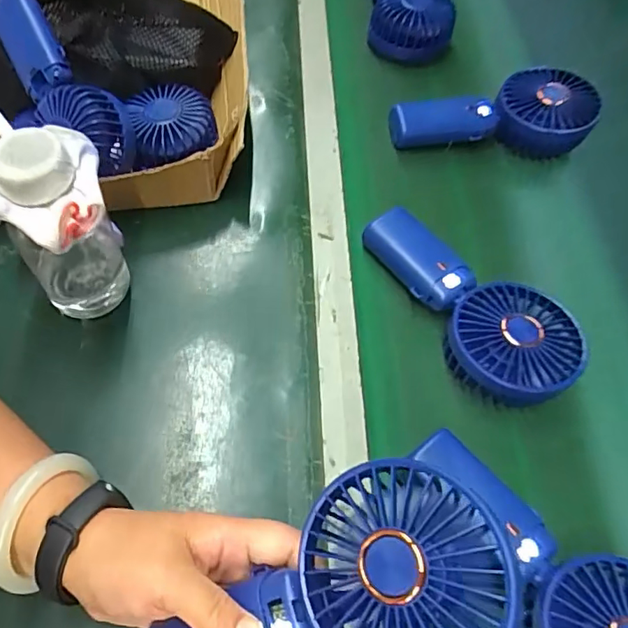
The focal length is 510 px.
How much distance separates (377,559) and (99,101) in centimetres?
35.8

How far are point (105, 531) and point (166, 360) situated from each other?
0.495 ft

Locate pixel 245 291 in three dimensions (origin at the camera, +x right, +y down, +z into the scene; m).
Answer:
(-0.058, -0.018, 0.405)

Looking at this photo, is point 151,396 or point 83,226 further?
point 151,396

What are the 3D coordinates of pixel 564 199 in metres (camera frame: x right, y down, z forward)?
(0.235, -0.112, 0.545)

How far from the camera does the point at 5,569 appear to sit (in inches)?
9.91

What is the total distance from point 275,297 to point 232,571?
0.203 m

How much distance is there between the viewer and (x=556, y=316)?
1.326 feet

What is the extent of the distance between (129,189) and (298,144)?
0.557 ft

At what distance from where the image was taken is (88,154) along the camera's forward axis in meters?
0.296

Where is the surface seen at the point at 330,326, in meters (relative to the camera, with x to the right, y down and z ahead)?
(0.009, 0.009, 0.412)

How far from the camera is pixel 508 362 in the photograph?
0.382 meters

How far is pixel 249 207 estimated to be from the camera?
1.443 ft

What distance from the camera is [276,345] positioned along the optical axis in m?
0.388

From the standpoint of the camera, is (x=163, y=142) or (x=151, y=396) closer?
(x=151, y=396)

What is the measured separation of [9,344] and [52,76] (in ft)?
0.710

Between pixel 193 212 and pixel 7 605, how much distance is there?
1.041 feet

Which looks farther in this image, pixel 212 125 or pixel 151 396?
pixel 212 125

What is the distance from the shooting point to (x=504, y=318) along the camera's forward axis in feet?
1.285

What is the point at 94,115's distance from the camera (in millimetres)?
364

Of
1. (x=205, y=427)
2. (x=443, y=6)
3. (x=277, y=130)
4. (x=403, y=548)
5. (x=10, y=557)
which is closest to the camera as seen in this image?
(x=403, y=548)

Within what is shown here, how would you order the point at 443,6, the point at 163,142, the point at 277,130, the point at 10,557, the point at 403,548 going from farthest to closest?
the point at 443,6 → the point at 277,130 → the point at 163,142 → the point at 10,557 → the point at 403,548

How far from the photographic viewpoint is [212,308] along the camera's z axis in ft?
1.308
